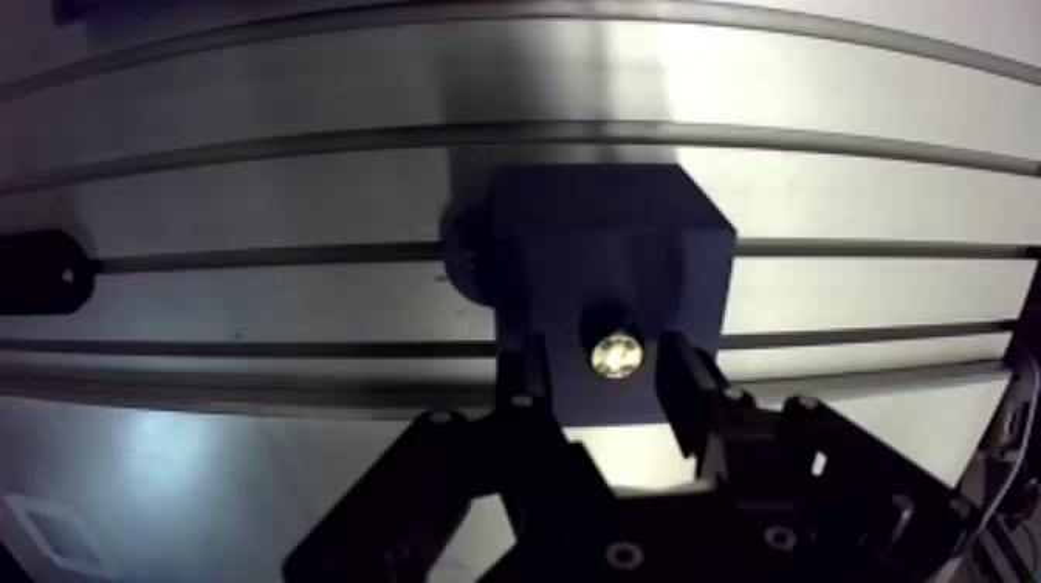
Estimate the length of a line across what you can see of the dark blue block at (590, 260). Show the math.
Actual size ≈ 9.5 cm
Endpoints: (590, 165), (590, 425)
Size in the image = 425 − 165 = 260 px
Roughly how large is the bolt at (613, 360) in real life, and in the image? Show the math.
Actual size ≈ 1.5 cm
Endpoints: (600, 374), (635, 339)
Size in the image = √((635 − 600)² + (374 − 339)²) = 49 px
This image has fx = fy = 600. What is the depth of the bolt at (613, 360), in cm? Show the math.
Depth = focal length × actual size / size in the image = 600 × 1.5 / 49 = 18.4 cm
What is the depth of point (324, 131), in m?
0.224
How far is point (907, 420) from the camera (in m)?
0.283
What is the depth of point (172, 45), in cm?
20.9
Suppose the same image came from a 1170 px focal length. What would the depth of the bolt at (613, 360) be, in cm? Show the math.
Depth = focal length × actual size / size in the image = 1170 × 1.5 / 49 = 35.8 cm
